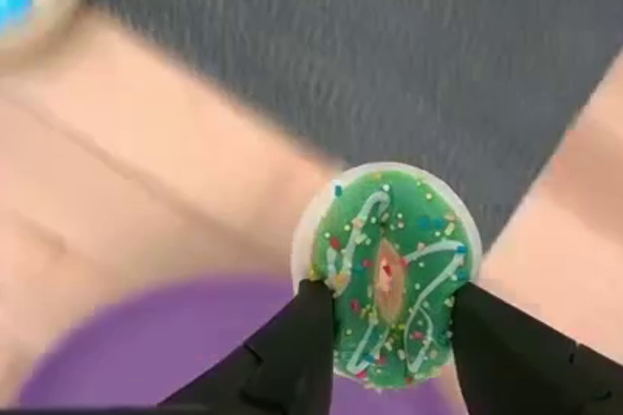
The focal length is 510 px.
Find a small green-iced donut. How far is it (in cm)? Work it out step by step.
Location: (385, 276)
Edges: (351, 378), (410, 166)
Size in the image = √((410 - 351)² + (378 - 166)²) = 220 px
True size ≈ 4.5 cm
Distance = focal length × true size / size in the image = 510 × 4.5 / 220 = 10.4 cm
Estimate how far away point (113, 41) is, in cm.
20.4
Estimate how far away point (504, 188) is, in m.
0.21
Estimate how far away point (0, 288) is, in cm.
21.1
